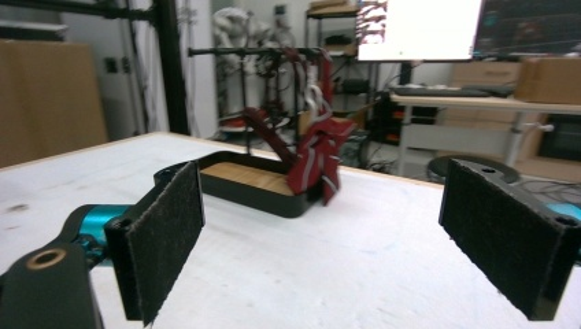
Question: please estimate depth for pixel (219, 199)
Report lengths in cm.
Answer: 40 cm.

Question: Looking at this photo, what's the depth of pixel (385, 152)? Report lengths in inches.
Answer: That's 101 in.

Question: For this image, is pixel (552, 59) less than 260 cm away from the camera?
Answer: yep

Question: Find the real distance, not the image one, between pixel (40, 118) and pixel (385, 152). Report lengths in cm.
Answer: Around 239 cm, point to point.

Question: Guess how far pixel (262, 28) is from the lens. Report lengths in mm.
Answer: That's 3051 mm.

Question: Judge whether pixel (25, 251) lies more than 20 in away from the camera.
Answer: nope

